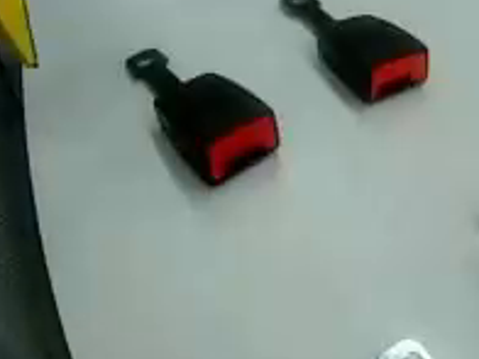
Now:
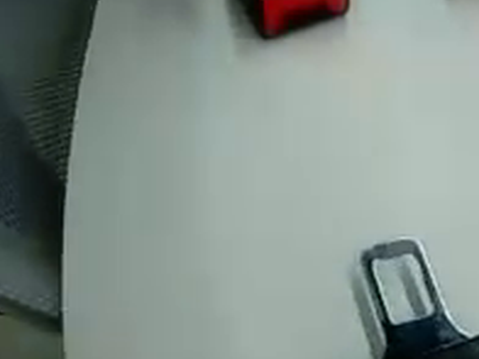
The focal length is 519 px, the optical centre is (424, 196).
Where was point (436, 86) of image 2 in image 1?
[376, 201]
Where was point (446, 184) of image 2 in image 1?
[413, 286]
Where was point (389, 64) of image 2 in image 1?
[330, 189]
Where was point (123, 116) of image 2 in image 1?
[103, 283]
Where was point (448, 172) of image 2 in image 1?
[412, 275]
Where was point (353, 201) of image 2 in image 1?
[344, 320]
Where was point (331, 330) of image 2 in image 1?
out of view
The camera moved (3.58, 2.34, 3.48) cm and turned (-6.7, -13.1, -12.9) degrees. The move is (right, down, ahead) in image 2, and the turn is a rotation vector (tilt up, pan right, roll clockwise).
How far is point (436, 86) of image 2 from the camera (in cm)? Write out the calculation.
Match in image 1: (376, 201)
Lens distortion: small
With the camera's turn undone = (376, 201) rotated by (6.7, 13.1, 12.9) degrees = (501, 143)
Disparity in x = 501 - 436 = 65 px
Pixels from centre = 501 - 424 = 77 px
Depth = (focal length × move right - pixels from centre × move ahead) / disparity = (519 × 3.58 - 77 × 3.48) / 65 = (1858.02 - 267.96) / 65 = 1590.06 / 65 = 24.5 cm
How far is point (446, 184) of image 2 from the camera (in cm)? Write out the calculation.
Match in image 1: (413, 286)
Lens distortion: small
With the camera's turn undone = (413, 286) rotated by (6.7, 13.1, 12.9) degrees = (518, 234)
Disparity in x = 518 - 446 = 72 px
Pixels from centre = 518 - 424 = 94 px
Depth = (focal length × move right - pixels from centre × move ahead) / disparity = (519 × 3.58 - 94 × 3.48) / 72 = (1858.02 - 327.12) / 72 = 1530.9 / 72 = 21.3 cm
